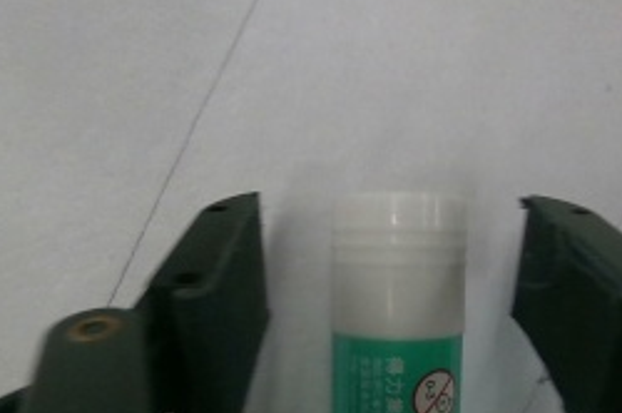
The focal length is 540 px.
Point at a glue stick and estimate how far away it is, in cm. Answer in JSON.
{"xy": [396, 230], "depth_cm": 9.2}
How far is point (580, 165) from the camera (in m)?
0.117
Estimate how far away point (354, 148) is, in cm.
11.5
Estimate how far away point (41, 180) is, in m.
0.114
